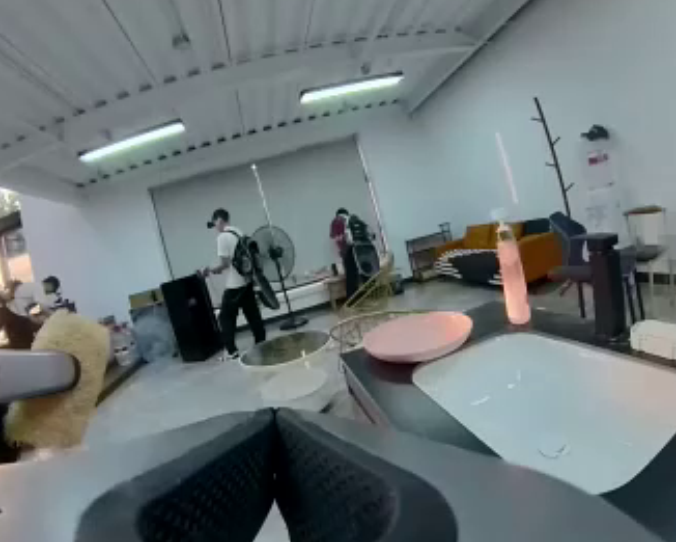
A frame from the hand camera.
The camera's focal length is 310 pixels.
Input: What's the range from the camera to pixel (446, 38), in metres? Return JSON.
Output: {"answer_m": 2.99}
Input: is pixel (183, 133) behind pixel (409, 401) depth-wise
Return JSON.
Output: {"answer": true}
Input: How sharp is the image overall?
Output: Somewhat soft and blurry.
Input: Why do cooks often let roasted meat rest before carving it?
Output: Resting helps the meat hold on to its juices when it is cut.
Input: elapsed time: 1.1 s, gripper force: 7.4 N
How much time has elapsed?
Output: The elapsed time is 1.1 s.
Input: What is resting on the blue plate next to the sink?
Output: The plate is pink, and it looks empty.
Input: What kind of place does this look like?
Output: It is a large indoor room with white walls, a sink counter in front and furniture further back.
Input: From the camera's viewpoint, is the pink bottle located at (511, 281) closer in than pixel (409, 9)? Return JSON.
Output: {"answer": true}
